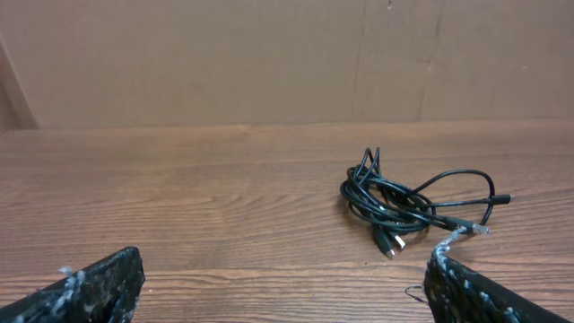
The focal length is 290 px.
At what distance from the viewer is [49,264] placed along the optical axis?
0.305 meters

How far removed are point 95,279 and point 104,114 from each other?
634mm

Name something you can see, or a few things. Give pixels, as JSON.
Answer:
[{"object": "cables", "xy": [408, 202]}]

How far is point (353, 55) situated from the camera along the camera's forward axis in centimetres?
56.0

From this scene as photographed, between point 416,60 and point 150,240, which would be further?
point 416,60

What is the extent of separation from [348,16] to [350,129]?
0.685ft

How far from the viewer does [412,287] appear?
27.7 cm

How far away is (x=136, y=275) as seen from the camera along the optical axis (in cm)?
9.2

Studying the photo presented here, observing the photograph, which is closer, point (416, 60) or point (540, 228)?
point (540, 228)

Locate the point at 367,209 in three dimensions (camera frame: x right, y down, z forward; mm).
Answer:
(90, 53, 329)

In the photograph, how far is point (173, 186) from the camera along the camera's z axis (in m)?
0.425

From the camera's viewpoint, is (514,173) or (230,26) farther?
(230,26)

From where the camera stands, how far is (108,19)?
51.6cm

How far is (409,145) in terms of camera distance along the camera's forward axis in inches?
20.61

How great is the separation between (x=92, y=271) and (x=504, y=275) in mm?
350

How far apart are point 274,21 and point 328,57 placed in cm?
12.0

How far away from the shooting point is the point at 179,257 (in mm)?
311

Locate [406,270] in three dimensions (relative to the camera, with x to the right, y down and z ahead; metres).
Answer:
(0.121, 0.110, 0.294)
